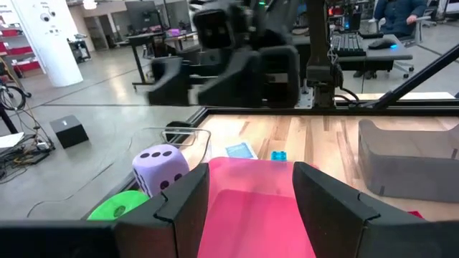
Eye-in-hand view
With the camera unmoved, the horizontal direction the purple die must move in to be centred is right.
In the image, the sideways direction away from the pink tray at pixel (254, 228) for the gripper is left.
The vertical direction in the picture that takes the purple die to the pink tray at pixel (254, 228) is down.
